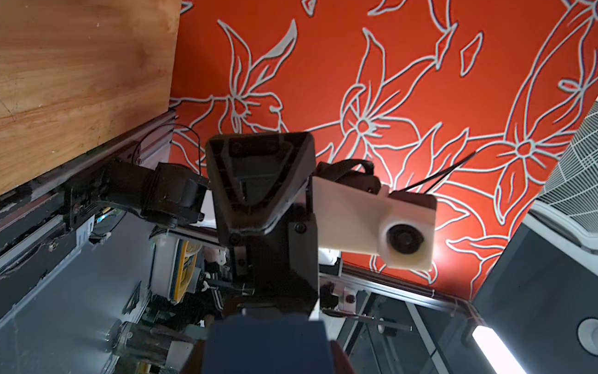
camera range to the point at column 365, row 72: 28.7 in
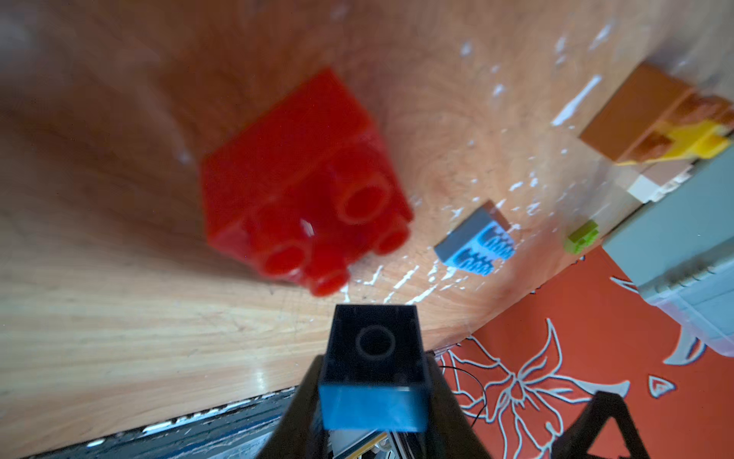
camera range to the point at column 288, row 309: 4.2 in
